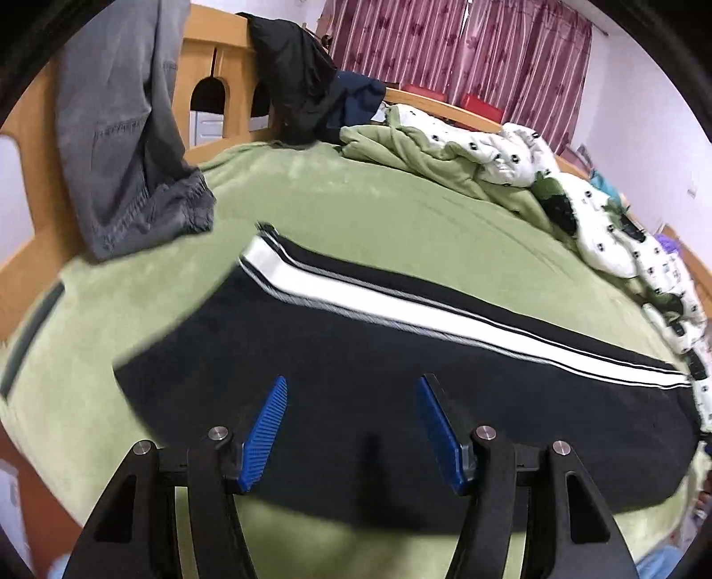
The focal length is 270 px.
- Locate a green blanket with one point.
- x=356, y=201
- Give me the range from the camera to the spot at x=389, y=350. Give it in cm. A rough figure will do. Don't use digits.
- twenty-two centimetres
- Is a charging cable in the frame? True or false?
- false
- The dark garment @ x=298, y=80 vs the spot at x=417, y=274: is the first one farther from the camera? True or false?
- true
